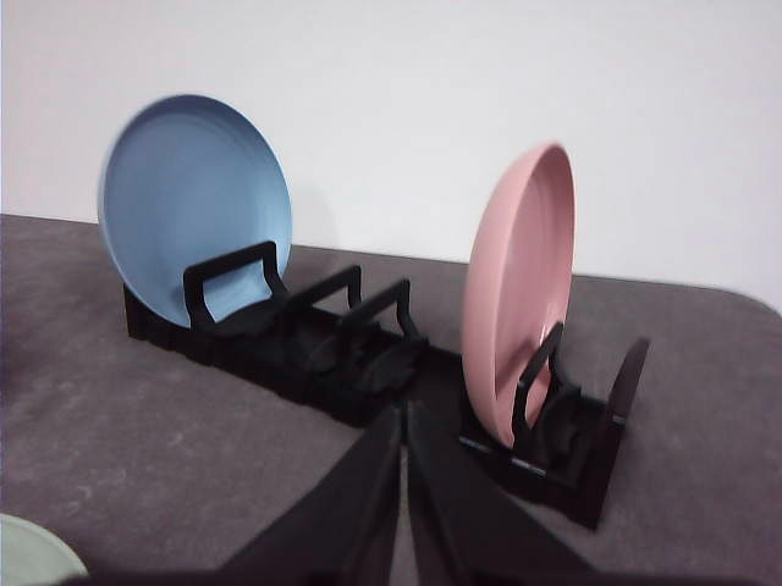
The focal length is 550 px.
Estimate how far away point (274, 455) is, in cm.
36.1
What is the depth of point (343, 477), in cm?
9.0
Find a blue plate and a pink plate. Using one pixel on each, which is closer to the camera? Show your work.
Blue plate: at (193, 189), depth ≈ 49.2 cm
Pink plate: at (517, 292), depth ≈ 40.8 cm
Comparison: 40.8 < 49.2
Closer to the camera: pink plate
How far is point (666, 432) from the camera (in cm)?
42.7
